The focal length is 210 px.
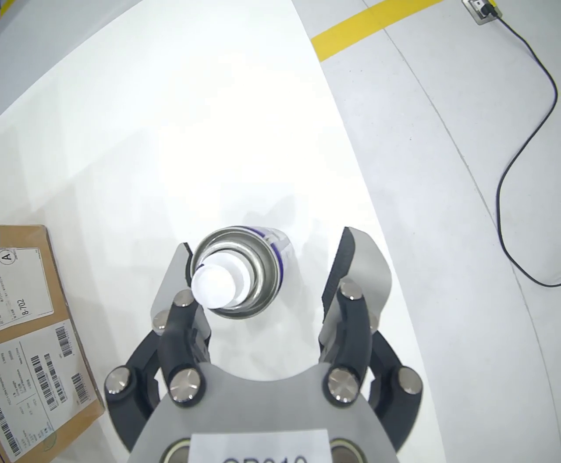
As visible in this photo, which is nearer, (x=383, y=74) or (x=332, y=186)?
(x=332, y=186)

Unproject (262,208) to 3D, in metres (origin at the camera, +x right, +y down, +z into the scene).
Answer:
(-0.009, -0.018, 0.190)

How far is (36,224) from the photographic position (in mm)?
219

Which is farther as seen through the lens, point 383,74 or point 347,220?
point 383,74

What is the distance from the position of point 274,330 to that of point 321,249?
85mm

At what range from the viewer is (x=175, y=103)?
0.198m

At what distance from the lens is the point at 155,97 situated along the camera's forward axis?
0.660 feet

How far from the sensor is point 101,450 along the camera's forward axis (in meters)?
0.224

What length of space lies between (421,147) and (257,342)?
0.829 m

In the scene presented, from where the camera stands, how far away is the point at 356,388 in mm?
56

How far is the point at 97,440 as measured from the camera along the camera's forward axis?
0.224 meters

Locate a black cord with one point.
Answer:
(506,171)

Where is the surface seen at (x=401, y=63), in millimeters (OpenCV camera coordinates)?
(465, -593, 699)

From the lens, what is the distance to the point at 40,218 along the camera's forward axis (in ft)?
0.750

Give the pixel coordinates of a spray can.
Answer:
(236, 273)

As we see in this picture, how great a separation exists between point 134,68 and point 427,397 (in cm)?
42.2

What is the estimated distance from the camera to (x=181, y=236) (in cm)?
20.2

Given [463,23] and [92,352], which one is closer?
[92,352]

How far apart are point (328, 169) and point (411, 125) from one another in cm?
75.0
